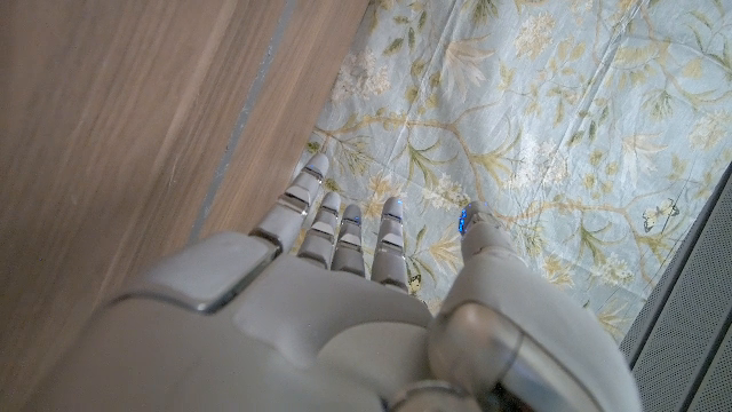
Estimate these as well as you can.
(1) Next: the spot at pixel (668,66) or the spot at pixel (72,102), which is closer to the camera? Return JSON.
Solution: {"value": "spot at pixel (72,102)"}
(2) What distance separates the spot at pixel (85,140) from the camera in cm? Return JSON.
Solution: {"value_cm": 15}
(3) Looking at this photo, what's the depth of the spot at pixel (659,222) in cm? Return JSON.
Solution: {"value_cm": 58}
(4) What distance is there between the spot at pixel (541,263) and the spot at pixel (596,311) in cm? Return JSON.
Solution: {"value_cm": 19}
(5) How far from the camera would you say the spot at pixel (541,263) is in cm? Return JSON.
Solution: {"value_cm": 58}
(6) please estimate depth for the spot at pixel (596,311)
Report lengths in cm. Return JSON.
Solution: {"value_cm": 61}
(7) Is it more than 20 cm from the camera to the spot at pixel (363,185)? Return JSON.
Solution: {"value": true}
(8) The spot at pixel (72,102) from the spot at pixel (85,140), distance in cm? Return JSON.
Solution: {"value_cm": 2}
